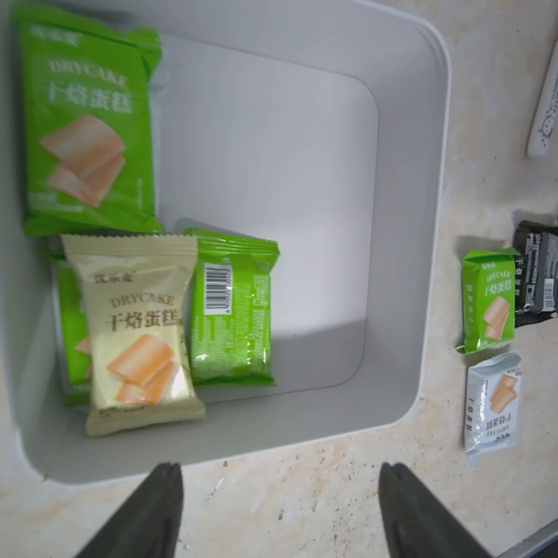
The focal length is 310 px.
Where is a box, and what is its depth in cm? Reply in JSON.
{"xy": [433, 191], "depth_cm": 16.2}
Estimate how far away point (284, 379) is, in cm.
20.0
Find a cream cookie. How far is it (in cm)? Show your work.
Pixel: (138, 334)
Endpoints: (129, 236), (153, 424)
Span in pixels = sqrt((153 - 129)^2 + (424 - 236)^2) = 190 px
Real span ≈ 8.3 cm
Distance from the camera = focal length * real span / span in pixels = 310 * 8.3 / 190 = 13.5 cm
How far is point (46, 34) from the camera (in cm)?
11.5
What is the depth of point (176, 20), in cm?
14.3
